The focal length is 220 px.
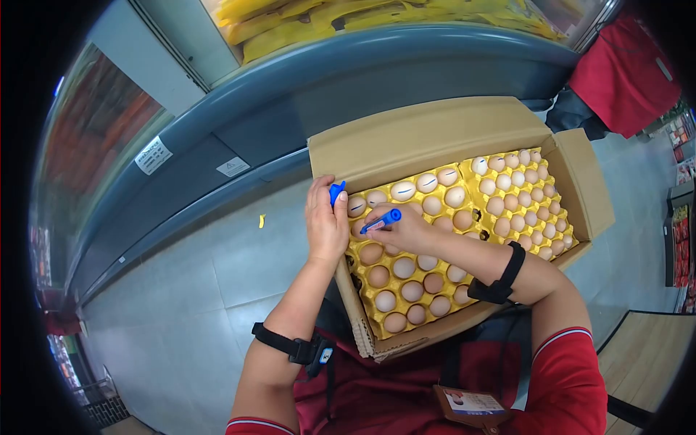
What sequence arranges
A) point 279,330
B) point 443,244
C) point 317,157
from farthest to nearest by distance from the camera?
point 317,157, point 443,244, point 279,330

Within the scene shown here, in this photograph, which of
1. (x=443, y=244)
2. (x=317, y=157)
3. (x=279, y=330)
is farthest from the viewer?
(x=317, y=157)

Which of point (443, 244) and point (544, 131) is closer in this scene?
point (443, 244)

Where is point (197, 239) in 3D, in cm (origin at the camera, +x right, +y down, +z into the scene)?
(-74.8, 5.2, 74.8)

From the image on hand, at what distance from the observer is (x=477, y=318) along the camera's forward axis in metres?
0.357

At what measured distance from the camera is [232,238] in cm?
74.0

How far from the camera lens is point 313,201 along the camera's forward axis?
338 millimetres

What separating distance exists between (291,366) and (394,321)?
22.8cm

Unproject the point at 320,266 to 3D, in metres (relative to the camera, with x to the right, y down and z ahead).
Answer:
(-0.073, 0.056, 0.315)

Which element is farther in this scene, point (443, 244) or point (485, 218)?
point (485, 218)

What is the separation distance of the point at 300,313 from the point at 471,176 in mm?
449

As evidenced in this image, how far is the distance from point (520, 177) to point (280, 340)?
600 millimetres

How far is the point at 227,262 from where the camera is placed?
0.725 meters

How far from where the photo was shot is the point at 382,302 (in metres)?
0.410

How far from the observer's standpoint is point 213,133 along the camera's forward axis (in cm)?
30.4

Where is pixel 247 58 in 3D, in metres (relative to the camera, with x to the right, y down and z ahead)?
(-0.211, -0.290, 0.256)

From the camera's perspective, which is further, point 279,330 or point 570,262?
point 570,262

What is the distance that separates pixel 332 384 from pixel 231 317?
23.96 inches

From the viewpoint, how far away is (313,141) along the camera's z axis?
17.33 inches

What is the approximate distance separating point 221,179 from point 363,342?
1.588 feet

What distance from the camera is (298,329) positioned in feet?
0.869

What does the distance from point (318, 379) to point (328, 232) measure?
1.052ft

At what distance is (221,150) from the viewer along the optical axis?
0.367m
